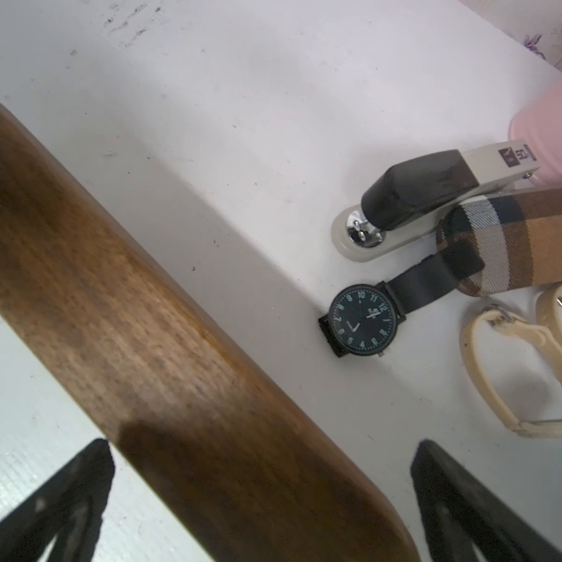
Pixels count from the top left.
1. Please determine whether the tan plaid case at (x=546, y=235) is within 400 mm of the gripper's fingertips in straight-line distance. Answer yes or no.
yes
2. In the photo, is the tan plaid case at (x=546, y=235) further right or further left than the black watch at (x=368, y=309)?
right
3. Would the gripper fingertips overshoot the black watch given a forward move of 130 mm? Answer yes or no.
yes
